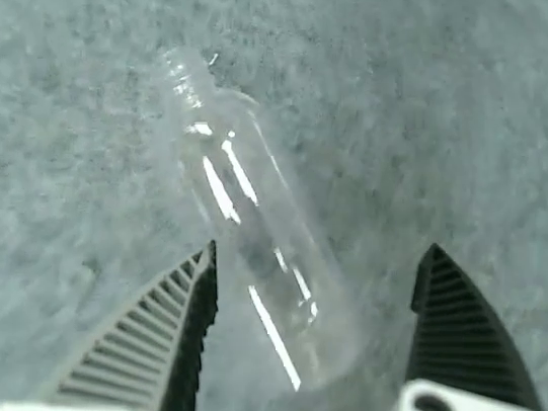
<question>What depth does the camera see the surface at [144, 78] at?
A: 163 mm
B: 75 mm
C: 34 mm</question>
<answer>A: 163 mm</answer>
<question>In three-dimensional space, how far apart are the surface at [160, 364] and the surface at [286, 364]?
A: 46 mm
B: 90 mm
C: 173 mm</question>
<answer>B: 90 mm</answer>
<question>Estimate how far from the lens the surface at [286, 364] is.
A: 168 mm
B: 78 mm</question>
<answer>A: 168 mm</answer>
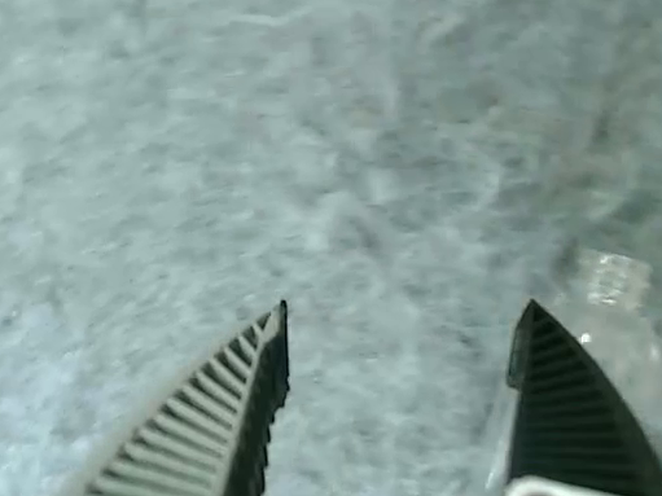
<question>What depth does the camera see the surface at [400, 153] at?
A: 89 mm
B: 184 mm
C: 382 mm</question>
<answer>B: 184 mm</answer>
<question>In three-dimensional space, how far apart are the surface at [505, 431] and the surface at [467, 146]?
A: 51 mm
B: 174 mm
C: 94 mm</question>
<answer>C: 94 mm</answer>
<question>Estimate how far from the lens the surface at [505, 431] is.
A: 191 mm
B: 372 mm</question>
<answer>A: 191 mm</answer>
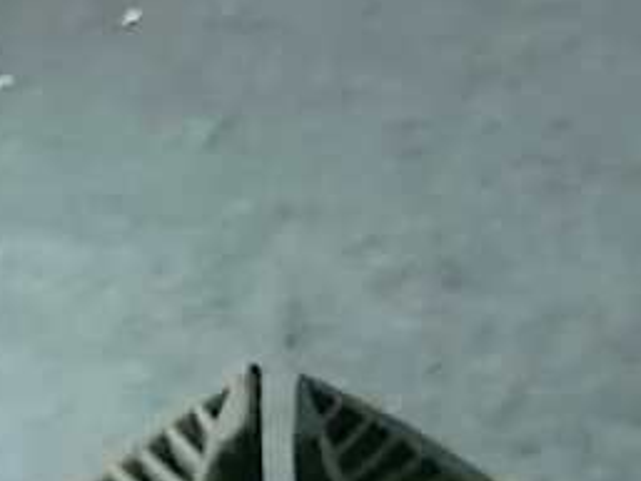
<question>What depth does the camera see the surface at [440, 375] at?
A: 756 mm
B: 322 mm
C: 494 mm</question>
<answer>B: 322 mm</answer>
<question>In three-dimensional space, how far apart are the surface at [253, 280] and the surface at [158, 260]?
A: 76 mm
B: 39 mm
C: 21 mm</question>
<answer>B: 39 mm</answer>
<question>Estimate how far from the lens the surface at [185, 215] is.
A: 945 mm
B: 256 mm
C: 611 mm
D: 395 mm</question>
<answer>D: 395 mm</answer>
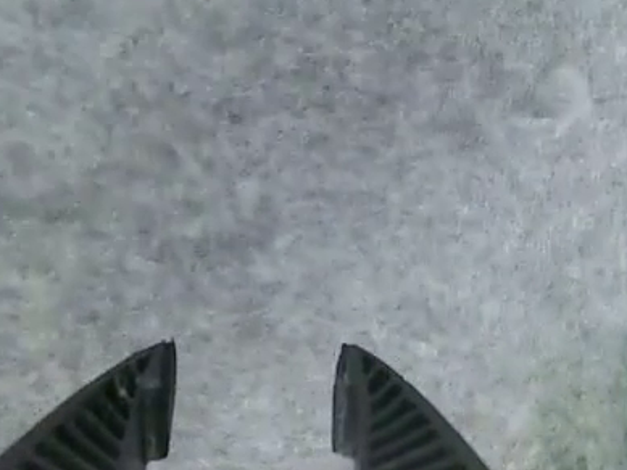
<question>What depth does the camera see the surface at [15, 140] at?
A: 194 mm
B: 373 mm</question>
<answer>A: 194 mm</answer>
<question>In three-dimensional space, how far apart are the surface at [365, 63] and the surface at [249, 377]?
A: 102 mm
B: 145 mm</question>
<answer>A: 102 mm</answer>
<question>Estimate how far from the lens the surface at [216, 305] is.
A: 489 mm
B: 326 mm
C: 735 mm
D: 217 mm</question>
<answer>D: 217 mm</answer>
